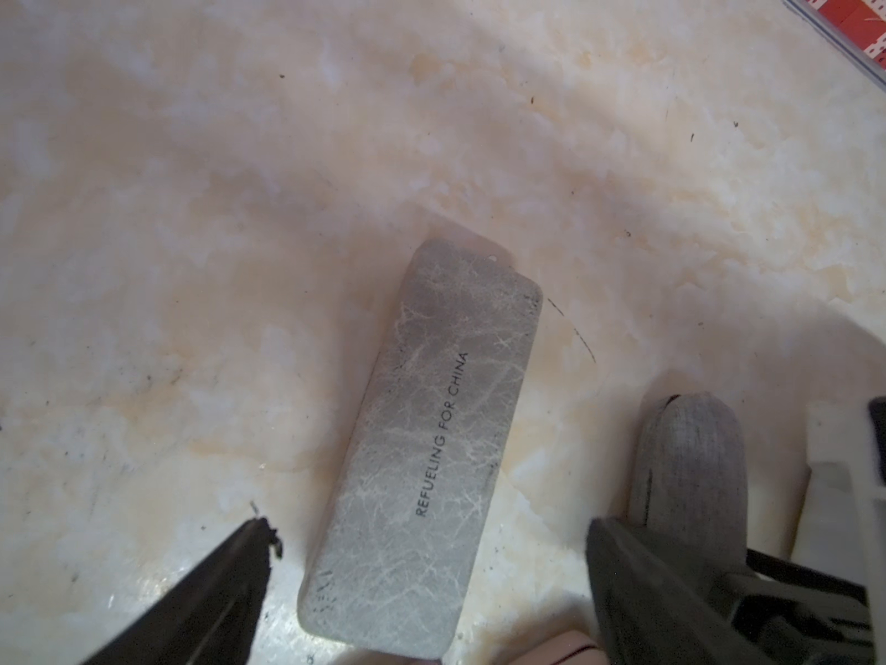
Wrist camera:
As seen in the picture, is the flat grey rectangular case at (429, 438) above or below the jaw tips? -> above
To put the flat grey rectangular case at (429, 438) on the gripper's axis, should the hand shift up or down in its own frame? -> down
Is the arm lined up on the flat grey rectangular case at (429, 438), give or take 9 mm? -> no
